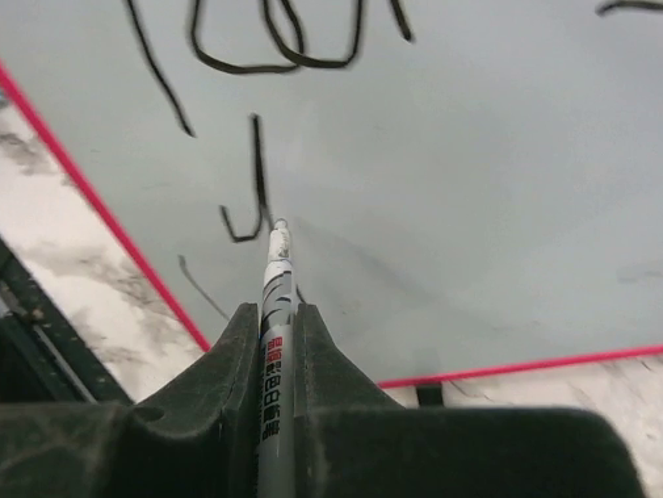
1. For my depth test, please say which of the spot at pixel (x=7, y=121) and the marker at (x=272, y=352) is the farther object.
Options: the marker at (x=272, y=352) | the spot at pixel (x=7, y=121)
the spot at pixel (x=7, y=121)
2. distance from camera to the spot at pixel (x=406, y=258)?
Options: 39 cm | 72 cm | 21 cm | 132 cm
21 cm
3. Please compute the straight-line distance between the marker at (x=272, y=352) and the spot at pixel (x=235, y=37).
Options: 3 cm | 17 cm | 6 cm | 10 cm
10 cm
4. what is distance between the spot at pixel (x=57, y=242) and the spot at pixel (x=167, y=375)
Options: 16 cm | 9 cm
16 cm
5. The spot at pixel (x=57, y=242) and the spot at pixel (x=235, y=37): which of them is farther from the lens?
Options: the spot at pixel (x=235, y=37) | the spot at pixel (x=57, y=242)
the spot at pixel (x=57, y=242)
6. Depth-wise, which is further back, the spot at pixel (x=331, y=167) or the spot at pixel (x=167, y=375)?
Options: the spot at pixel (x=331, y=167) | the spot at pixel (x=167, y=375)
the spot at pixel (x=167, y=375)
